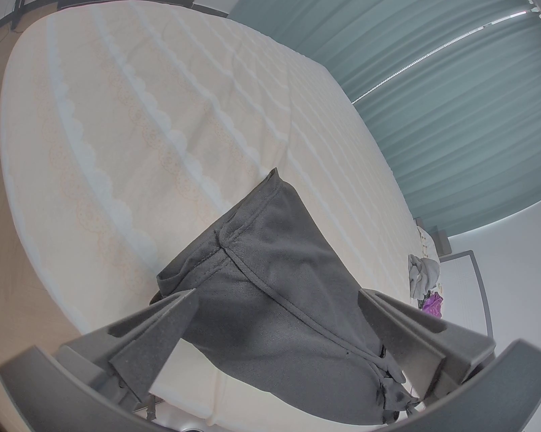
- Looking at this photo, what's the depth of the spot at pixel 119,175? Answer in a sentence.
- From where the picture was taken, the spot at pixel 119,175 is about 10.7 centimeters away.
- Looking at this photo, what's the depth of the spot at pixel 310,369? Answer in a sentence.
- From where the picture was taken, the spot at pixel 310,369 is about 14.9 centimeters away.
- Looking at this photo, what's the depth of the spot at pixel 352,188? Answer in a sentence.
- From where the picture was taken, the spot at pixel 352,188 is about 39.2 centimeters away.
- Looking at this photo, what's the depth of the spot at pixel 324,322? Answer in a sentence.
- From where the picture was taken, the spot at pixel 324,322 is about 18.0 centimeters away.
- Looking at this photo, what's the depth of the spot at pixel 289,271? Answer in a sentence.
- From where the picture was taken, the spot at pixel 289,271 is about 17.2 centimeters away.
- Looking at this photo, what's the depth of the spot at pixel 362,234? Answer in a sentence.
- From where the picture was taken, the spot at pixel 362,234 is about 35.0 centimeters away.
